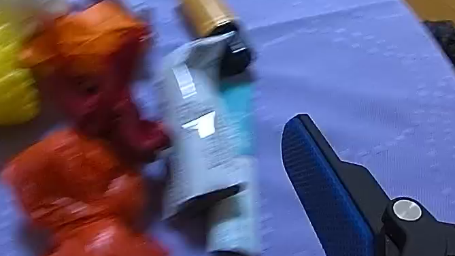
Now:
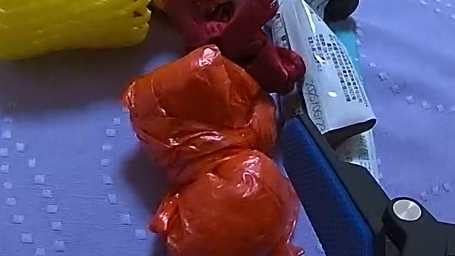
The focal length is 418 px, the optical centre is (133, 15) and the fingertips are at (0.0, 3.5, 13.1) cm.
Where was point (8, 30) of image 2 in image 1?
out of view
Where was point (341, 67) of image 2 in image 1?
[209, 132]
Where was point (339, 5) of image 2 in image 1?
[234, 59]
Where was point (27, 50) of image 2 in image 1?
out of view
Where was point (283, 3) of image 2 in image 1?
[165, 69]
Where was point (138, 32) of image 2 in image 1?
[28, 110]
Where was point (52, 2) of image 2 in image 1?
out of view
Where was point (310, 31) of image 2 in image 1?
[180, 100]
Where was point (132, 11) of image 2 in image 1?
[17, 94]
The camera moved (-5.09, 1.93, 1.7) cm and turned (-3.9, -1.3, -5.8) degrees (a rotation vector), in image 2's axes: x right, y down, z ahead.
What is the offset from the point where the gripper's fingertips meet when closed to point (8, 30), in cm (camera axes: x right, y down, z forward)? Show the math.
Match in image 1: out of view, so can't triangulate
Estimated depth ≈ 16.1 cm
Right of the camera ≈ -5.0 cm
Down from the camera ≈ 0.6 cm
Offset = (right, down, depth) − fingertips = (-5.0, 0.6, 16.1) − (0.0, 3.5, 13.1) = (-5.0, -2.9, 3.0) cm
If I closed now, would that point be between the fingertips? no
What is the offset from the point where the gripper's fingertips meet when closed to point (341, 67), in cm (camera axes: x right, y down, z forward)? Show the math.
Match in image 1: (209, 132)
Lens distortion: too large to triangulate
Estimated depth ≈ 15.0 cm
Right of the camera ≈ 8.2 cm
Down from the camera ≈ 2.0 cm
Offset = (right, down, depth) − fingertips = (8.2, 2.0, 15.0) − (0.0, 3.5, 13.1) = (8.2, -1.5, 1.9) cm
If I closed now, would that point be between the fingertips? no
